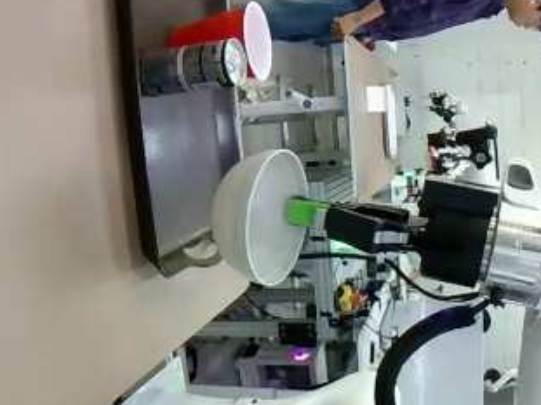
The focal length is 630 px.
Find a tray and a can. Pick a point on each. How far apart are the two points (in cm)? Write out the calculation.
Tray: pixel (185, 136), depth ≈ 78.9 cm
Can: pixel (207, 63), depth ≈ 62.7 cm
Gap in the image plane ≈ 6.8 cm
Depth gap = 78.9 − 62.7 = 16.2 cm
Straight-line distance = √(gap in the image plane² + depth gap²) = √(6.8² + 16.2²) = 17.6 cm
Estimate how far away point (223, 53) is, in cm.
61.8
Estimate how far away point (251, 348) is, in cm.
281.7
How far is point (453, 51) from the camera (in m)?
4.106
